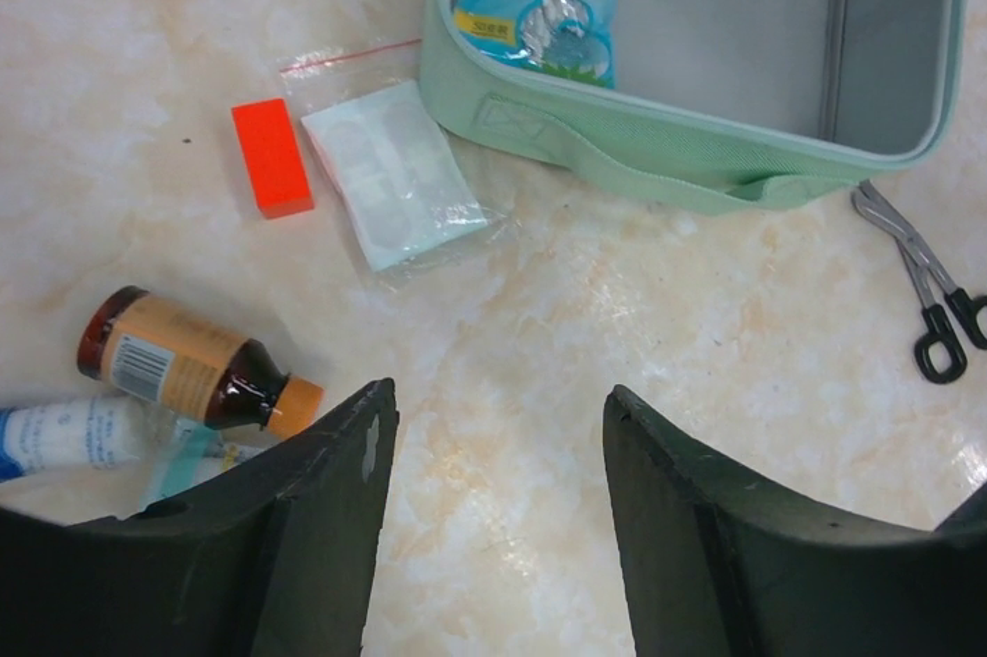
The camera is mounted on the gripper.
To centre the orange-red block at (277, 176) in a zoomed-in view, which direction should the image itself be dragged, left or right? Right.
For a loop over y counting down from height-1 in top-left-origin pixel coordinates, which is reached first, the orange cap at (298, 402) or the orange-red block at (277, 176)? The orange cap.
